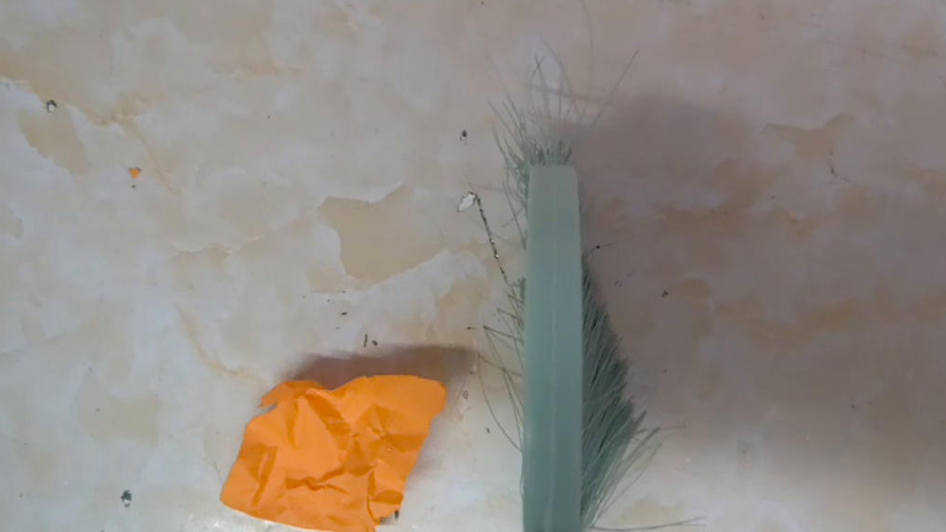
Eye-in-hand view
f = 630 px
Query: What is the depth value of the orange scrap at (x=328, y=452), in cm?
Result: 19.1 cm
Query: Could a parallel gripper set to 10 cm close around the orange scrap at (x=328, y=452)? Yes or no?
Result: yes
